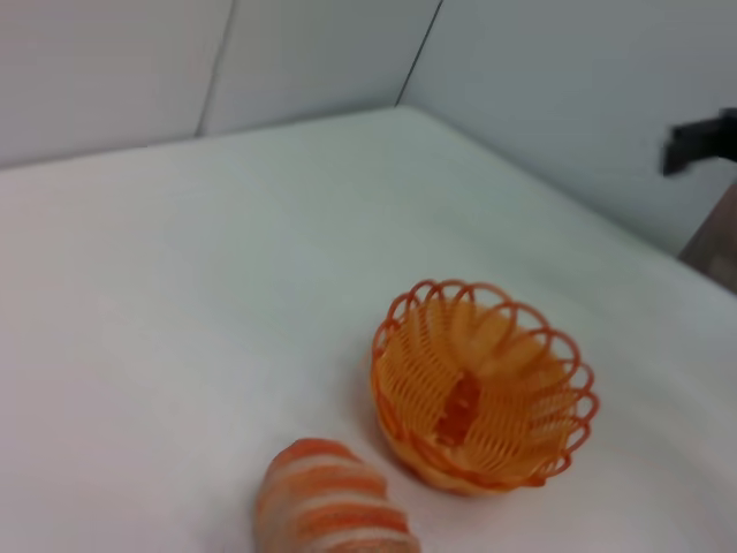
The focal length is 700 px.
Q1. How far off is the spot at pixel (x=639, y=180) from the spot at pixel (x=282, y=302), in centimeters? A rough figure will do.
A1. 52 centimeters

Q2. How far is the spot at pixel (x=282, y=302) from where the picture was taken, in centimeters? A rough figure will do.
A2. 44 centimeters

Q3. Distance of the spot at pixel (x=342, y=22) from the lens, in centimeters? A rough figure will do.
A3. 70 centimeters

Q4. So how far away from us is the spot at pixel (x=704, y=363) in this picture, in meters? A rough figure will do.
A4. 0.60 meters

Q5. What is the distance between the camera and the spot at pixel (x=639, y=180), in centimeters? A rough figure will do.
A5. 79 centimeters

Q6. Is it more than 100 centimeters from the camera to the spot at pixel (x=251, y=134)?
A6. no

